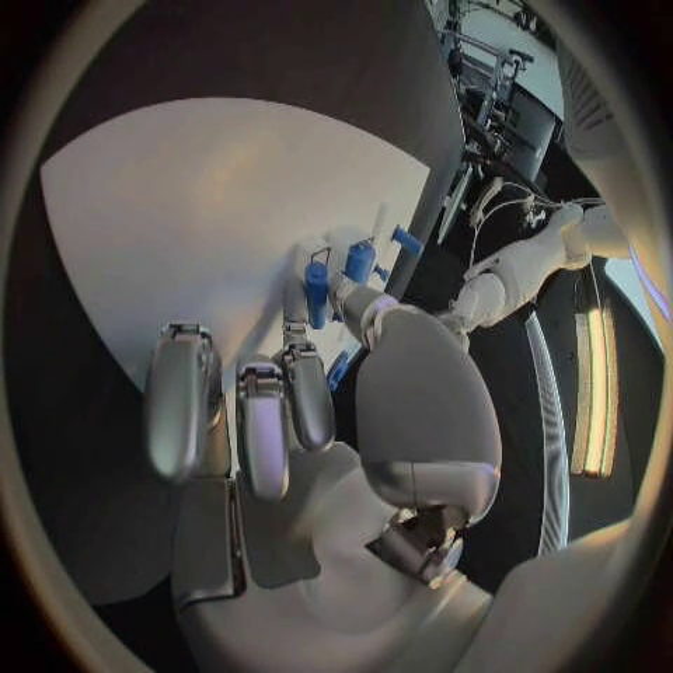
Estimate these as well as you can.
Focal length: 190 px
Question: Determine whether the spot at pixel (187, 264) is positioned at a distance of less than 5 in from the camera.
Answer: Yes.

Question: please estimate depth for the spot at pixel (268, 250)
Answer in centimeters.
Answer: 10.1 cm.

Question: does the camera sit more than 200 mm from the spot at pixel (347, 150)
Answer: No.

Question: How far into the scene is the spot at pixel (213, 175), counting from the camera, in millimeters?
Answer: 58 mm.

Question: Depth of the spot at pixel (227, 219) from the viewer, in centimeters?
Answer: 7.3 cm.

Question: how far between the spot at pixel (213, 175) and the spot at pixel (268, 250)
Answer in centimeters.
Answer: 4.7 cm.

